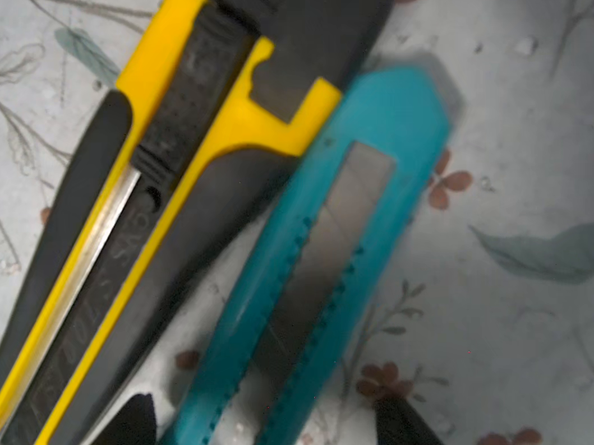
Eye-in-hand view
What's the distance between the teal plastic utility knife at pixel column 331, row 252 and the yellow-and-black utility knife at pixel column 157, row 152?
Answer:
4.5 cm
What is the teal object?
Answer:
a utility knife
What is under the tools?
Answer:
a floral-patterned cloth
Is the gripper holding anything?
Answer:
No, the gripper doesn't appear to be holding anything.
